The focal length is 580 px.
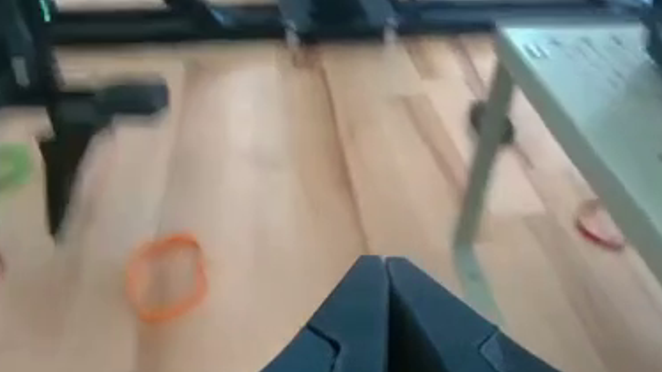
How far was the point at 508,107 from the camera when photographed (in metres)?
0.308

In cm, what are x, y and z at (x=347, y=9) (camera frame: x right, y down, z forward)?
(1.9, -19.4, 62.8)

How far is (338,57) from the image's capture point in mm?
602

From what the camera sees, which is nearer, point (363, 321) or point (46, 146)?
point (363, 321)

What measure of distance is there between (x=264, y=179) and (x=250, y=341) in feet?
0.482

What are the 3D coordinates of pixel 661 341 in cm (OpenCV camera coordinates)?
(18.7, 8.8, 32.1)

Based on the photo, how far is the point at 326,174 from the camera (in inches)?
17.27

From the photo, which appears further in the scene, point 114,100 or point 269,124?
point 269,124

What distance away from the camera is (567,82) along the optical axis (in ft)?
0.780

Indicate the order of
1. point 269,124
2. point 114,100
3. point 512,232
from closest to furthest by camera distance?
point 114,100, point 512,232, point 269,124

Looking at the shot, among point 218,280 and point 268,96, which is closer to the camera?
point 218,280

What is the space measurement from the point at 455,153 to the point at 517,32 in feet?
0.638

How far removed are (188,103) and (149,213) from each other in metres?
0.152

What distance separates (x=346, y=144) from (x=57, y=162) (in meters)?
0.223

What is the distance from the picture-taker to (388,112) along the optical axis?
515 mm

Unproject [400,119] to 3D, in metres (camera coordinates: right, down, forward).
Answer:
(0.062, -0.059, 0.505)

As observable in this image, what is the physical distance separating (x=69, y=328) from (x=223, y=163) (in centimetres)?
17.2

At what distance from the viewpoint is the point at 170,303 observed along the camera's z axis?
33.7cm

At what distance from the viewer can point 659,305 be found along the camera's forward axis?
0.342 metres

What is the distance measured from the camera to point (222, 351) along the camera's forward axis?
0.312m

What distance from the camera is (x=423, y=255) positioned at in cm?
37.3

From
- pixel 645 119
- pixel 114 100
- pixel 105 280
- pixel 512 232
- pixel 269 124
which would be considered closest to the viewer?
pixel 645 119

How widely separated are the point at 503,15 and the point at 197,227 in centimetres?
46.4
